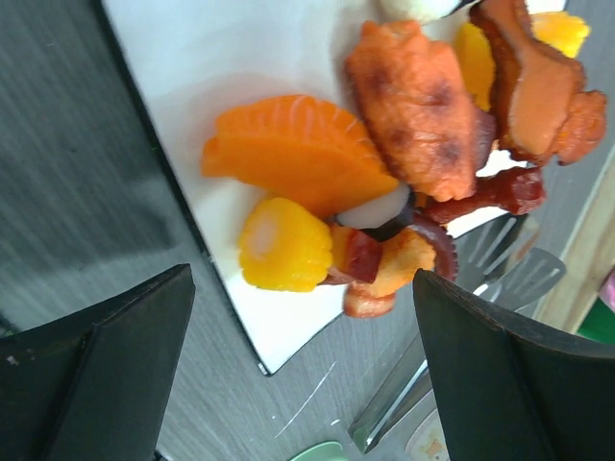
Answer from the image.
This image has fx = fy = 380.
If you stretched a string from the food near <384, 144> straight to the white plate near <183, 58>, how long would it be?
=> 3.0 in
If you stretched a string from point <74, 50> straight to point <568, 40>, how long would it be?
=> 7.0 in
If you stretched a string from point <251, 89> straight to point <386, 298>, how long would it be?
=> 5.5 in
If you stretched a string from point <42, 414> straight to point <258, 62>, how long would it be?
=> 4.4 in
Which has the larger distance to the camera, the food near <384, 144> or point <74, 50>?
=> the food near <384, 144>
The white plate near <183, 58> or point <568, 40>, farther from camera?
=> point <568, 40>
